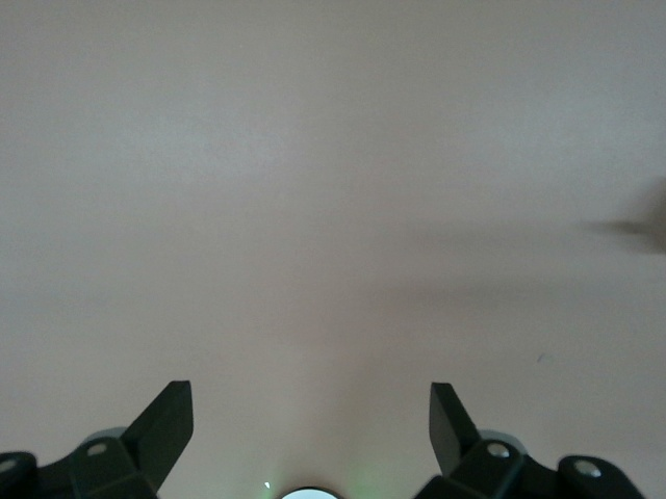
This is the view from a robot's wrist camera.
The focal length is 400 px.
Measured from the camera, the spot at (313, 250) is 0.633 m away.
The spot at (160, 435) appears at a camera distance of 0.125 m.
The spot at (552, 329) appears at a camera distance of 0.654 m.
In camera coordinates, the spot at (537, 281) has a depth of 0.640 m.
